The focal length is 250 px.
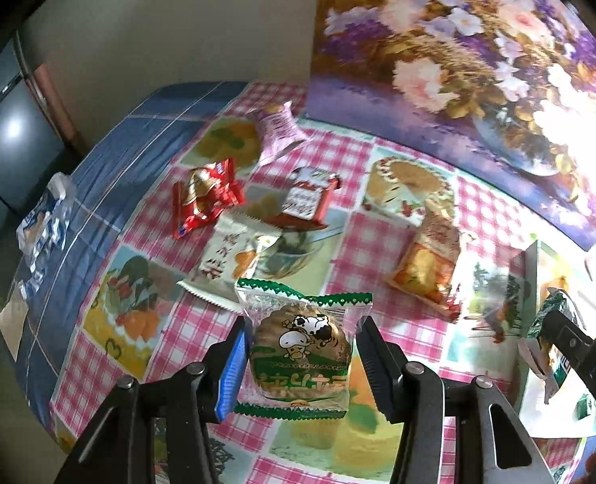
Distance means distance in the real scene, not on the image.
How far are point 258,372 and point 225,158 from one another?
0.273m

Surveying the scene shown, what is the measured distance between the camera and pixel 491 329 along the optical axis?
18.0cm

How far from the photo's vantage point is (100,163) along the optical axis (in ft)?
1.096

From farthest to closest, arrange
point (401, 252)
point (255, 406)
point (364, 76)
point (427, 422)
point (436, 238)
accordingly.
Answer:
point (364, 76), point (401, 252), point (436, 238), point (255, 406), point (427, 422)

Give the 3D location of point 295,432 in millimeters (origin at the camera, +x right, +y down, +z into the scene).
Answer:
(-2, 151, 152)

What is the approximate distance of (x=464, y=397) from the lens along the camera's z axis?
5.6 centimetres

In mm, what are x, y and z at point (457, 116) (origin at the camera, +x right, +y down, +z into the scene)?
(206, -168, 240)

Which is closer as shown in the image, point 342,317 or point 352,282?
point 342,317

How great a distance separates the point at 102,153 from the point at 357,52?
1.579ft

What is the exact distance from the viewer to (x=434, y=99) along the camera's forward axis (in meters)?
0.240

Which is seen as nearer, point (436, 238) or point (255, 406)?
point (255, 406)

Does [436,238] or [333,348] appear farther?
[436,238]

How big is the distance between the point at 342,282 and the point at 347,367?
0.393 ft

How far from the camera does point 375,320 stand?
0.196 metres

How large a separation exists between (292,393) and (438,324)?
163 mm

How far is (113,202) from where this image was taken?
0.279m

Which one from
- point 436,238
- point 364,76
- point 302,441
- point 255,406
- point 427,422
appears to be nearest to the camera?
point 427,422

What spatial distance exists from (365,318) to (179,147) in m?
0.352

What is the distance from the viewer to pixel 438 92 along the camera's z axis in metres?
0.231

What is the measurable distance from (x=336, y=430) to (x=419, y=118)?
361 millimetres

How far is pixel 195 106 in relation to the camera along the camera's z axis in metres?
0.386

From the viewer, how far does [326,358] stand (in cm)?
9.8

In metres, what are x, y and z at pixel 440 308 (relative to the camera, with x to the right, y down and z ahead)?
(0.123, 0.056, 0.181)
